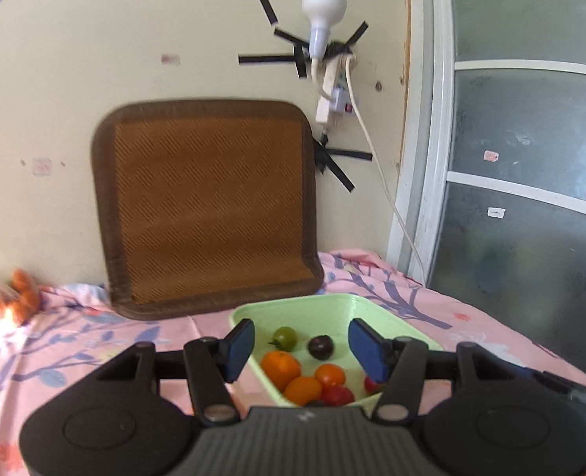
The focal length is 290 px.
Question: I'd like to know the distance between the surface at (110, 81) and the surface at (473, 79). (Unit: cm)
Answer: 69.0cm.

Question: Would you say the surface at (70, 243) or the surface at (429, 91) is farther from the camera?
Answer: The surface at (429, 91).

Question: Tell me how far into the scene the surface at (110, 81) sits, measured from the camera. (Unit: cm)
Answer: 33.0cm.

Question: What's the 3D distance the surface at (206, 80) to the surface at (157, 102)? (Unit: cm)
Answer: 8.7cm.

